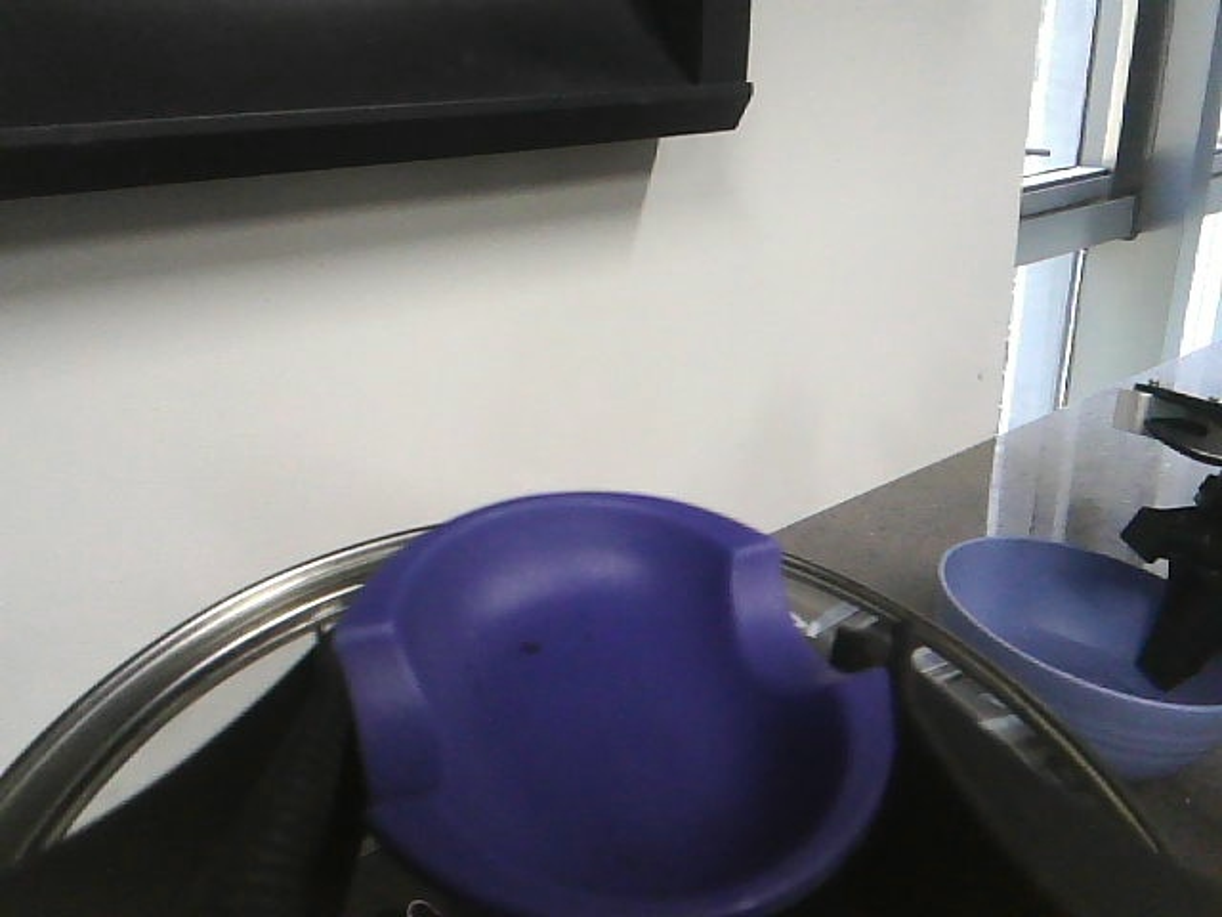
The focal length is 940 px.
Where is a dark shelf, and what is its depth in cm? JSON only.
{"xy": [365, 75], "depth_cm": 38.3}
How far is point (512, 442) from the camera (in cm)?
52.7
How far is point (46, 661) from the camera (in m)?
0.420
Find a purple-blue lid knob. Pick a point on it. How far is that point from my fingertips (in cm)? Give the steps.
Where the fingertips would meet: pixel (608, 688), depth ≈ 11.6 cm
Purple-blue lid knob: pixel (613, 671), depth ≈ 11.0 cm
Forward = object depth - fingertip depth = 11.0 - 11.6 = -0.6 cm
Right of the fingertips ≈ 0.1 cm
Down from the fingertips ≈ -0.4 cm
Total distance = √(forward² + right² + down²) = √((-0.6)² + 0.1² + (-0.4)²) = 0.7 cm
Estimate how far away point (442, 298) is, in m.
0.480
